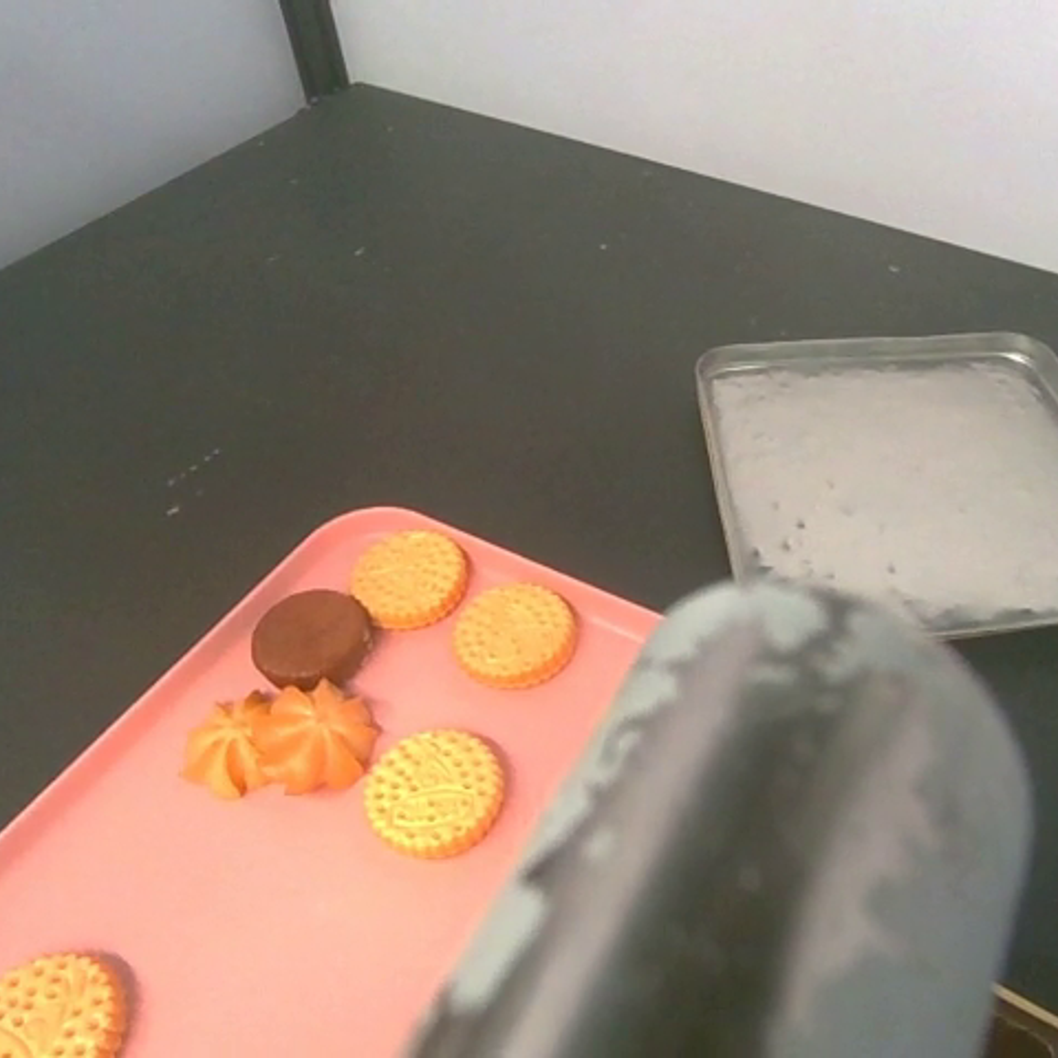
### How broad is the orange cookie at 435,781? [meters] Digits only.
0.048

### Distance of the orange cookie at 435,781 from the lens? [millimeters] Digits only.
330

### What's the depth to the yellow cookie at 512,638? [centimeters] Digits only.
37.1

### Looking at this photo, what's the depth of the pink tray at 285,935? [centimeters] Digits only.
30.6

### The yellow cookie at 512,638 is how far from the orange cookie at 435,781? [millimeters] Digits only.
64

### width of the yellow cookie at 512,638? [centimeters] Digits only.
4.7

